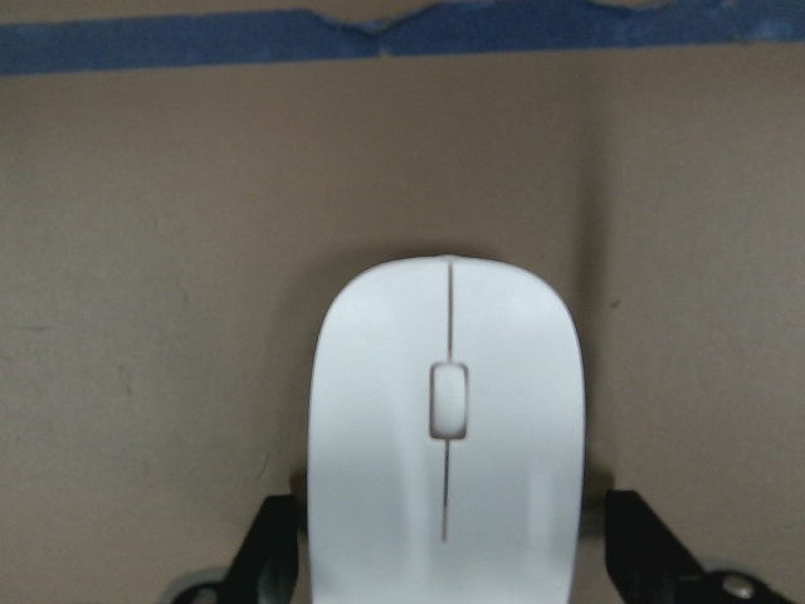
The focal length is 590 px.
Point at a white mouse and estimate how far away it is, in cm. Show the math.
Pixel: (445, 459)
Edge pixels: (310, 430), (582, 430)
Size in the image = 582 - 310 = 272 px
True size ~ 5.8 cm
Depth = focal length * true size / size in the image = 590 * 5.8 / 272 = 12.6 cm
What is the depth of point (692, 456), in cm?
14.7
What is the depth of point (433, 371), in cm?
12.1
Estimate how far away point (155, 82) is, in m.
0.125
